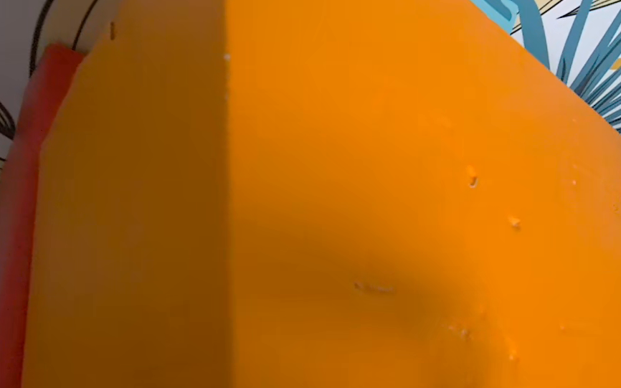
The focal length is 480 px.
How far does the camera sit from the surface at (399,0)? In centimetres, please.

It's about 15.9 cm away.

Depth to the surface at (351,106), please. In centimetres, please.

Close to 12.2 cm.

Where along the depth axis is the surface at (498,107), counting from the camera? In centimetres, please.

Depth: 18.4 cm.

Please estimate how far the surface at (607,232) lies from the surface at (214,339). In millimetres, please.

Around 212 mm, point to point.

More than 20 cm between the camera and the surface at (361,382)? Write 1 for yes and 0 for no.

0

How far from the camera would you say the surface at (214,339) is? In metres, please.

The depth is 0.085 m.

